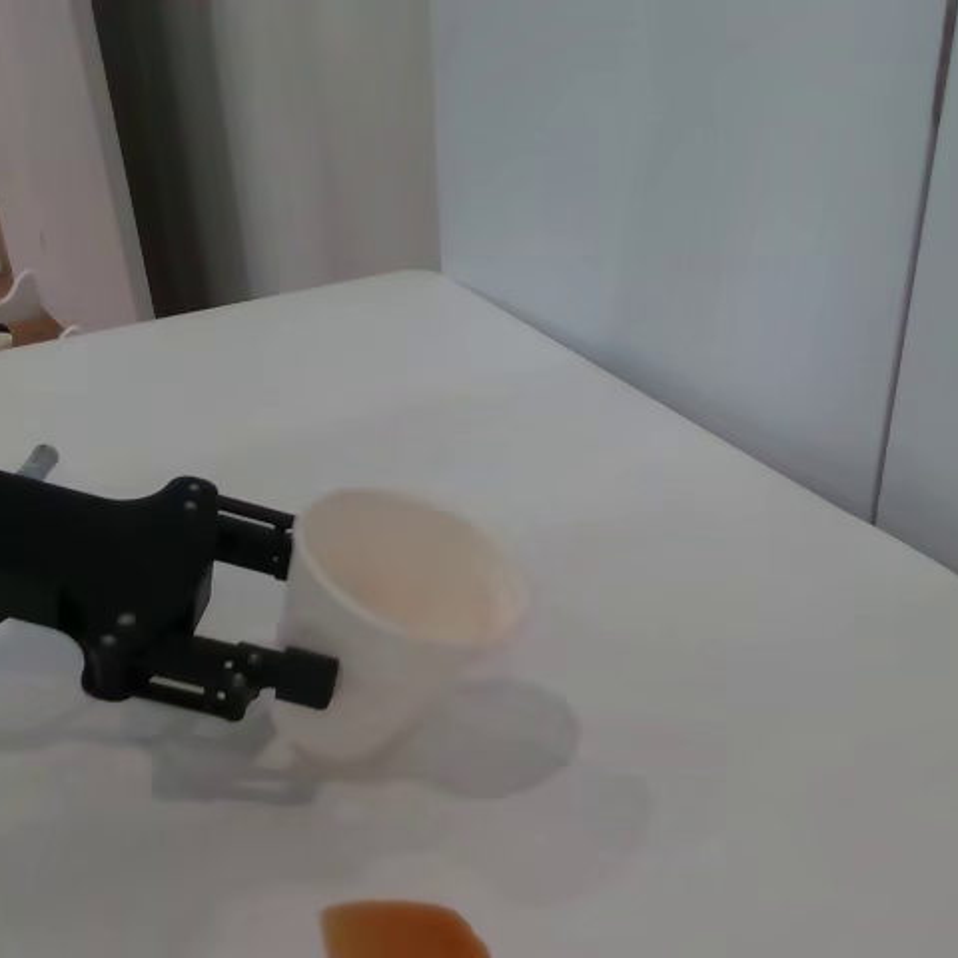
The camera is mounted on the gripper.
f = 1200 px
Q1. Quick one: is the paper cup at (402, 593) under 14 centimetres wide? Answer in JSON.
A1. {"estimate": true}

